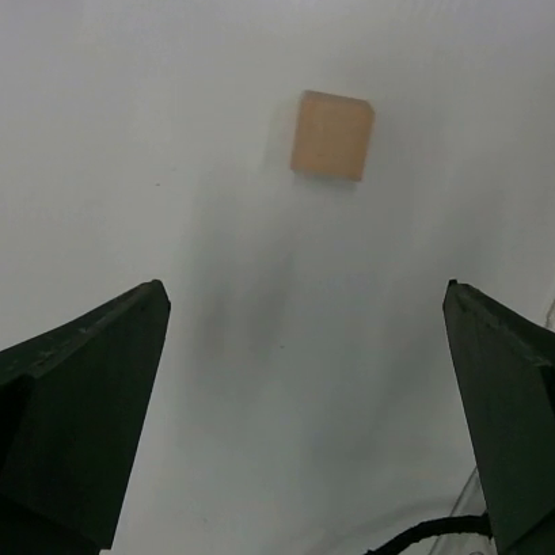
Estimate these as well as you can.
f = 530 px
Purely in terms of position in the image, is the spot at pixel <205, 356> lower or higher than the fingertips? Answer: Lower.
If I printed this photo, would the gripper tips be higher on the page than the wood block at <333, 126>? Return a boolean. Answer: False.
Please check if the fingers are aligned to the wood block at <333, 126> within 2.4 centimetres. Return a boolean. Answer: True
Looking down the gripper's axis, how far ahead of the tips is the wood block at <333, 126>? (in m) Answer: Approx. 0.09 metres.
